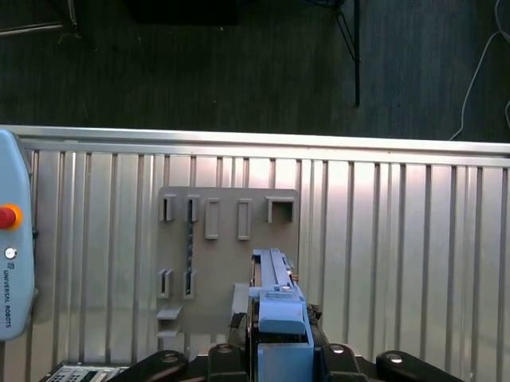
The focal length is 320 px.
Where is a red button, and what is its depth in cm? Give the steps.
Location: (8, 215)
Edge pixels: (8, 208), (8, 228)
Size in pixels = 228 − 208 = 20 px
Actual size ≈ 2.8 cm
Depth = focal length × actual size ÷ size in pixels = 320 × 2.8 ÷ 20 = 44.8 cm
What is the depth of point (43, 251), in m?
0.470
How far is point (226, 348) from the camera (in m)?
0.109
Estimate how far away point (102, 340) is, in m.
0.470
